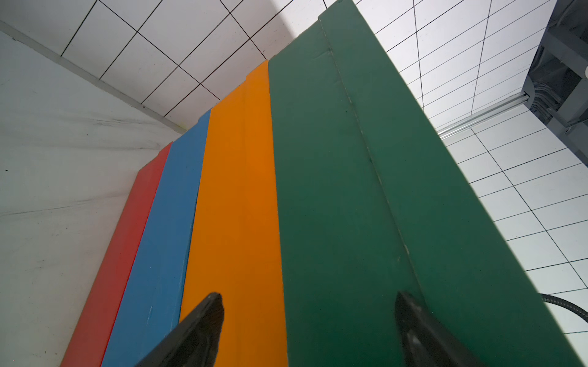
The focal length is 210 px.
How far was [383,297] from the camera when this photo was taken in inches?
3.96

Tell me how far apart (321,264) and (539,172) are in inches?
34.40

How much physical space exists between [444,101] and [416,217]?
77.6 cm

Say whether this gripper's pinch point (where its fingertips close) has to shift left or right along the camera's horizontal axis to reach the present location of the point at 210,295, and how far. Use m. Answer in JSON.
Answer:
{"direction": "left", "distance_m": 0.039}

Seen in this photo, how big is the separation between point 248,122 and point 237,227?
117mm

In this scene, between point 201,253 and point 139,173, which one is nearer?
point 201,253

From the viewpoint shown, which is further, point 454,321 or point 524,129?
point 524,129

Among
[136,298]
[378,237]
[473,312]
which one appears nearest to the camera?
[473,312]

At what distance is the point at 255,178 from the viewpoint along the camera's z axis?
19.1 cm

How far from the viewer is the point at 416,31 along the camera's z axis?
48.2cm

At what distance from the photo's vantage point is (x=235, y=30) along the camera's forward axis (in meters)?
0.421

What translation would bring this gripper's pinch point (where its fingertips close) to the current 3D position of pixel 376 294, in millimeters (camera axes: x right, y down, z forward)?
(37, 1, 8)

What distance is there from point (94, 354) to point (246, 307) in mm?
232

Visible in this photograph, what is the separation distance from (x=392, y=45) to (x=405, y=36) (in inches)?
1.19

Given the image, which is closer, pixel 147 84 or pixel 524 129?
pixel 147 84

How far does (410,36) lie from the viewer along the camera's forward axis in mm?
489

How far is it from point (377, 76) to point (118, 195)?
472 millimetres

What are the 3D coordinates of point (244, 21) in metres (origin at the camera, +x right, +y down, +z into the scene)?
(-0.113, -0.305, 0.411)

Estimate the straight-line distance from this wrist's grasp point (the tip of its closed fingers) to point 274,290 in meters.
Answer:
0.050

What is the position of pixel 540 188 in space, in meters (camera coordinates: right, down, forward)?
(0.713, 0.013, 0.610)

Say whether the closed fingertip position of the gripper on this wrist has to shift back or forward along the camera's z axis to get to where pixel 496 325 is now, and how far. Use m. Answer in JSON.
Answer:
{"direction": "back", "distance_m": 0.020}

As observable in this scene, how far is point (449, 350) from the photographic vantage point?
62mm

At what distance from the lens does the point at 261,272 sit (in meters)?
0.150

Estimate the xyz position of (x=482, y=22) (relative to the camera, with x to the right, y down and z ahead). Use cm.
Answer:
(43.4, -36.3, 49.1)

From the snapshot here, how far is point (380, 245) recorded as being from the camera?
4.36 inches

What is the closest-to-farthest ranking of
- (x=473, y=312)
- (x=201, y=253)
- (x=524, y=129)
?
(x=473, y=312) → (x=201, y=253) → (x=524, y=129)

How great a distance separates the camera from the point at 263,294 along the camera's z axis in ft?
0.466
